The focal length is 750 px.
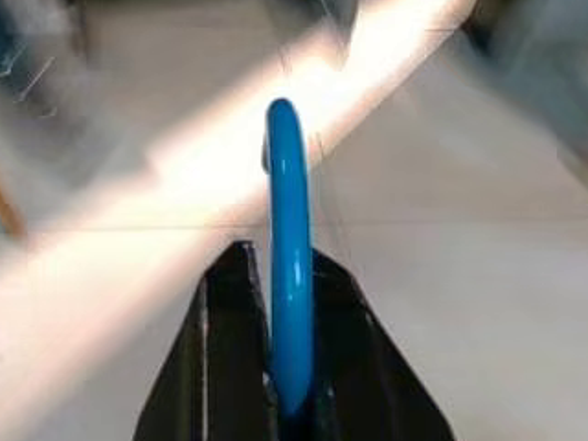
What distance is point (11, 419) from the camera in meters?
0.87

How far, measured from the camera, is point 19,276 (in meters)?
0.95

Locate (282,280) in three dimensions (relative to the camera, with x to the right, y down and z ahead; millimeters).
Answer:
(-1, 6, 79)

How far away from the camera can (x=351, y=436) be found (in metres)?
0.07

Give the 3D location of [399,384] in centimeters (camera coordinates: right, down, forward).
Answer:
(1.1, 1.7, 8.2)

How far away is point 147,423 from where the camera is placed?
77 millimetres

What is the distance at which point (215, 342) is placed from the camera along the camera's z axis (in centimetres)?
7.9

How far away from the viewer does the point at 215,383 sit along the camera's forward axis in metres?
0.07

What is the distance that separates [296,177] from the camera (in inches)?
3.51

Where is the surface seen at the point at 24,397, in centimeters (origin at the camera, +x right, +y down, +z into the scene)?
(-32.3, 21.3, 88.1)

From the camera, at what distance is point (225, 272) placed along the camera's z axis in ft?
0.29

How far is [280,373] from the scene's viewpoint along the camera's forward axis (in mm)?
77
